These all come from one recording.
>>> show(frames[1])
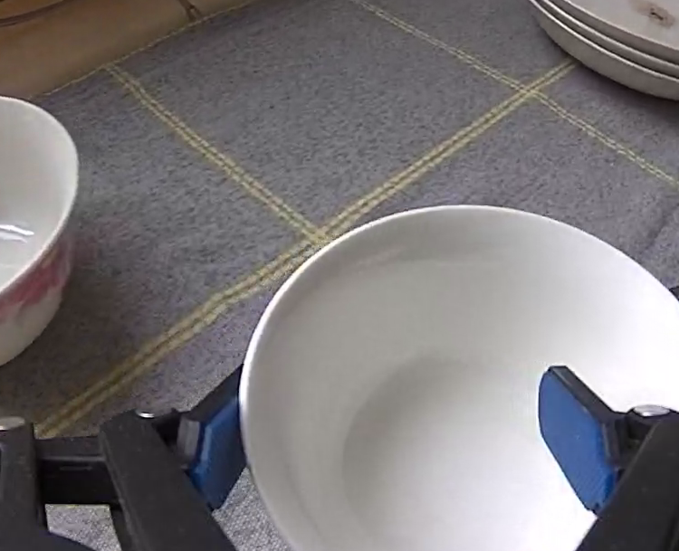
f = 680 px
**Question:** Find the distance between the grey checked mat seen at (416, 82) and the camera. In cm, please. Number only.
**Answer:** 33.0

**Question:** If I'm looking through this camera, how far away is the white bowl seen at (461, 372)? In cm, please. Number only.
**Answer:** 17.1

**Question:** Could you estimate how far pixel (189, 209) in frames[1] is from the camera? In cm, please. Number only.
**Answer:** 26.7

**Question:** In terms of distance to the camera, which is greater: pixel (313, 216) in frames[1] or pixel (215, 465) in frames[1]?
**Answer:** pixel (313, 216) in frames[1]

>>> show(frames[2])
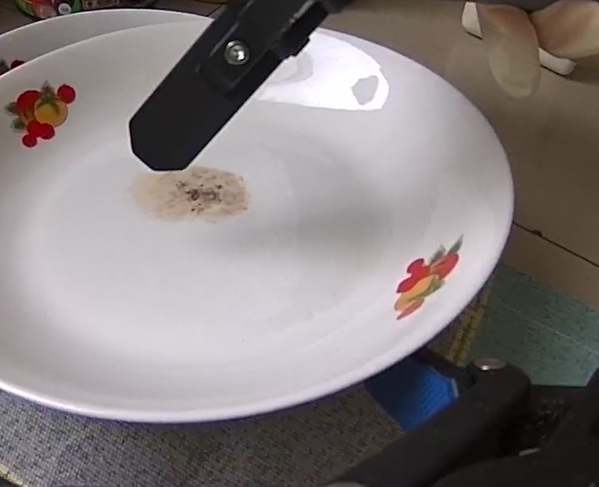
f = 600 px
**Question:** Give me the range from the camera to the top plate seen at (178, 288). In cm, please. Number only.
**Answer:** 15.7

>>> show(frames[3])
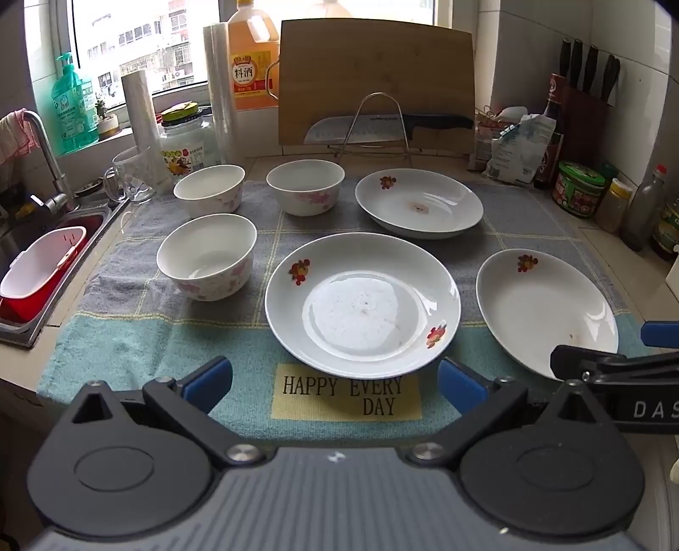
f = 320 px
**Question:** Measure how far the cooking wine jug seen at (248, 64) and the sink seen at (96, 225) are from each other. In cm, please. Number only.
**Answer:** 42.9

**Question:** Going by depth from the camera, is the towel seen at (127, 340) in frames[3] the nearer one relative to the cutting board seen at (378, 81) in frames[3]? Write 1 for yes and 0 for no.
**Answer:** 1

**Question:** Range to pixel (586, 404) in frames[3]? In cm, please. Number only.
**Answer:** 6.5

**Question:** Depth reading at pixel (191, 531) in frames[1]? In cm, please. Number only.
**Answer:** 7.3

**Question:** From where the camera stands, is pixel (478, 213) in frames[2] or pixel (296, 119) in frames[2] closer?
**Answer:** pixel (478, 213) in frames[2]

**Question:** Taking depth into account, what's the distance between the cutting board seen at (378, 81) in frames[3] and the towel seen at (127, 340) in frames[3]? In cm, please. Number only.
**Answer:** 53.9

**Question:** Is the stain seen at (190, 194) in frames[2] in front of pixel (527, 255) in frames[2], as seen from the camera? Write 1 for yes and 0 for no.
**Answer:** 1

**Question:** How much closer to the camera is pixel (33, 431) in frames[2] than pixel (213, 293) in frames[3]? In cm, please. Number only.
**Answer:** 13.1

